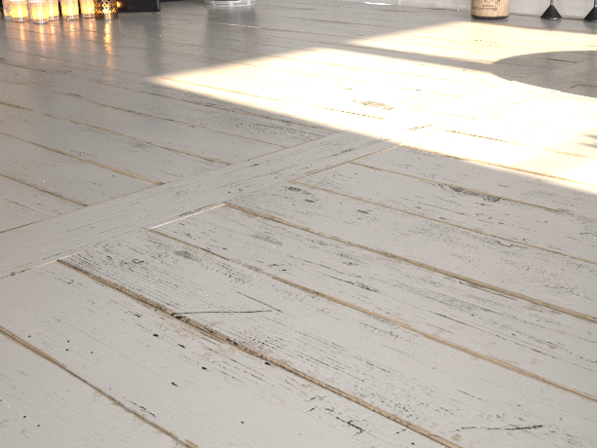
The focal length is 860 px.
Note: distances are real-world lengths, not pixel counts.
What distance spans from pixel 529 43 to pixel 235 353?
232cm

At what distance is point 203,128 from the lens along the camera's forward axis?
76.8 inches

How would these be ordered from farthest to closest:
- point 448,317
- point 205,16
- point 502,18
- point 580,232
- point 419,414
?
1. point 205,16
2. point 502,18
3. point 580,232
4. point 448,317
5. point 419,414

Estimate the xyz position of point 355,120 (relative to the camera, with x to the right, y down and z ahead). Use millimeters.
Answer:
(134, -241, 1987)

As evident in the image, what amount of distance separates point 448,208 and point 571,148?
45cm

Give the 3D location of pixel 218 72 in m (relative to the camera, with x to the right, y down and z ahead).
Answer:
(-0.24, -0.46, 2.61)

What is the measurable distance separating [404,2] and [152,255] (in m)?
3.29

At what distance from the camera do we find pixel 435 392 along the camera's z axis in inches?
34.7

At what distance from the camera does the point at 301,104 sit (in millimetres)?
2159

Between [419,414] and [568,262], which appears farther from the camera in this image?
[568,262]

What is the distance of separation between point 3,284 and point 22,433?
1.24ft

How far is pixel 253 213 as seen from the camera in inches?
55.5

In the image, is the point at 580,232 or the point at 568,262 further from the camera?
the point at 580,232

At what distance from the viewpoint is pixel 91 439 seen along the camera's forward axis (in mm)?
827

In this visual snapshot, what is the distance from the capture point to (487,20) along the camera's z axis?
3.58m

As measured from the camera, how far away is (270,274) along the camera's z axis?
1.18 m

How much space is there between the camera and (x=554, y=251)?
121 centimetres

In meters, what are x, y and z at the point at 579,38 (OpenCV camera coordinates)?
(1.02, -0.67, 3.05)

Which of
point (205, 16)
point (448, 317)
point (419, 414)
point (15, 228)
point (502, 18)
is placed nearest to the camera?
point (419, 414)

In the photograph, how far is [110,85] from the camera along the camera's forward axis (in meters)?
2.47

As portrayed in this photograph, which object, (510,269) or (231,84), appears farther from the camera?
(231,84)

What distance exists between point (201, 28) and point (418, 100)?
1.67 m

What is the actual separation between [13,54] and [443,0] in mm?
2046
